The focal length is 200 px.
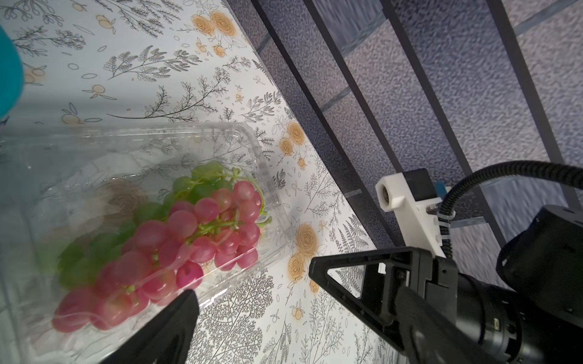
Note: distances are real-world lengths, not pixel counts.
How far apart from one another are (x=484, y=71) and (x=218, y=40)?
37.1 centimetres

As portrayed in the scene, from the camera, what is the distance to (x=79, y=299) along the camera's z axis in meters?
0.12

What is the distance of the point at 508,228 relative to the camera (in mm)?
348

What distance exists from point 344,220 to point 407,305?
310 mm

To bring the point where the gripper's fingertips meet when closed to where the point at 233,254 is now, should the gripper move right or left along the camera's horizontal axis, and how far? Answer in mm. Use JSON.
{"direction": "left", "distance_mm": 51}

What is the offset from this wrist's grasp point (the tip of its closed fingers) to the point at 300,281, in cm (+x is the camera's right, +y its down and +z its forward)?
(0.8, 7.6, 17.8)

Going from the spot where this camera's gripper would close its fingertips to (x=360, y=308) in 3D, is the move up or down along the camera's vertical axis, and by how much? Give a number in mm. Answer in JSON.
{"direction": "down", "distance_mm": 44}

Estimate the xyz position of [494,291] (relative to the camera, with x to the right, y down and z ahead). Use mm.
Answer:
(154, 80, 158)

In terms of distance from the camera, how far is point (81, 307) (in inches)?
4.57

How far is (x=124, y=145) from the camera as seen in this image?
188 mm

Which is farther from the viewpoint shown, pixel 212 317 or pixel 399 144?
pixel 399 144

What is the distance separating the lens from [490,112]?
0.946 feet

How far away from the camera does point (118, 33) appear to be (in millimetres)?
213

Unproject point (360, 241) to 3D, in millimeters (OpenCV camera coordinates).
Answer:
(129, 111, 397)

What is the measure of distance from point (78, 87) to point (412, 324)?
0.28 metres

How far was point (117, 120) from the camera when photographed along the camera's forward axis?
0.19 metres

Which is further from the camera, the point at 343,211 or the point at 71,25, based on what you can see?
the point at 343,211

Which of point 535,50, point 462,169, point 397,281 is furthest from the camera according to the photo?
point 462,169

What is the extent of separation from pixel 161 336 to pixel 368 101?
0.39m

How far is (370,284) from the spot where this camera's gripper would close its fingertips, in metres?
0.10

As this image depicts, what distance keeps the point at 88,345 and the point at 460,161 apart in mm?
476

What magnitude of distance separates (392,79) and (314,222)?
0.817 feet

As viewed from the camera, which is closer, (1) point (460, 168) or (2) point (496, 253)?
(1) point (460, 168)

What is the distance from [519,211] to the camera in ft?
1.07

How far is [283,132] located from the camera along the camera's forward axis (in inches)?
13.42

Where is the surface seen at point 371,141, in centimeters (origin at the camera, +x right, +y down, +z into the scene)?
(14.9, -7.0, 39.3)

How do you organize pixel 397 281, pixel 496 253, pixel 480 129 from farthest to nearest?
pixel 496 253 → pixel 480 129 → pixel 397 281
